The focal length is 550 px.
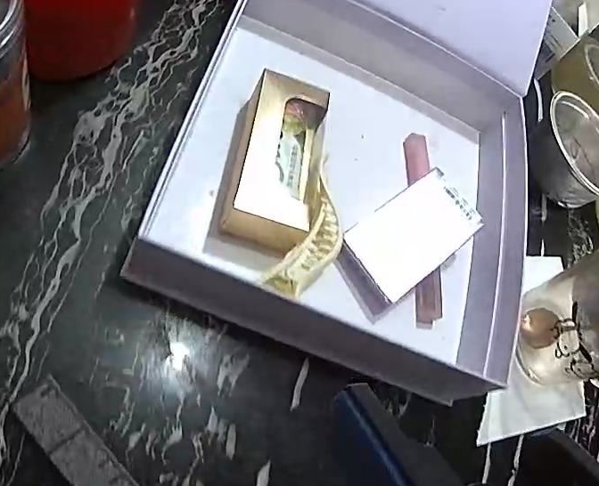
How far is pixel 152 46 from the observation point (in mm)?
347

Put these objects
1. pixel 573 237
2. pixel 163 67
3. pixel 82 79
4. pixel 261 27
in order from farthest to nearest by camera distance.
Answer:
1. pixel 573 237
2. pixel 261 27
3. pixel 163 67
4. pixel 82 79

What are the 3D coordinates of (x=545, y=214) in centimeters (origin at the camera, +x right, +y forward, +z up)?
(21.4, 43.5, 2.3)

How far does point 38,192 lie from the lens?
0.282m

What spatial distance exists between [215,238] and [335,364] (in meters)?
0.102

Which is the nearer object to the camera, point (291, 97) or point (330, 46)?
point (291, 97)

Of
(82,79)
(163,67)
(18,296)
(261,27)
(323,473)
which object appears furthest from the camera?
(261,27)

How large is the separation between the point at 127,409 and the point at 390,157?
9.51 inches

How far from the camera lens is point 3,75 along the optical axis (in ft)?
0.703

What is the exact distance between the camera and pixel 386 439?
0.321 ft

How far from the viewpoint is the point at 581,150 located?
45.6 centimetres

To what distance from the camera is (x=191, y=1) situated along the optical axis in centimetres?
37.5

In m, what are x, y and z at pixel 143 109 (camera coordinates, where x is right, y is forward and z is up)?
(-0.095, 0.327, 0.085)

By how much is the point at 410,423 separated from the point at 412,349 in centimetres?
7.6

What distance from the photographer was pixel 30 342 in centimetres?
25.3

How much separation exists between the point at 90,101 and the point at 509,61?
11.86 inches

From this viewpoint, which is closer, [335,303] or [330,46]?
[335,303]

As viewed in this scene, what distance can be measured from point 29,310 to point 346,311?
0.180 meters

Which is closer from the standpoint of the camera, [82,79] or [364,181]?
[82,79]

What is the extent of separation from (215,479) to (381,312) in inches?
5.47

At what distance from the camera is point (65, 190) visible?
28.9 cm

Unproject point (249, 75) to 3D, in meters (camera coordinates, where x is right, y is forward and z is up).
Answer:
(-0.031, 0.361, 0.114)

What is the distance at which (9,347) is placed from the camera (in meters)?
0.248
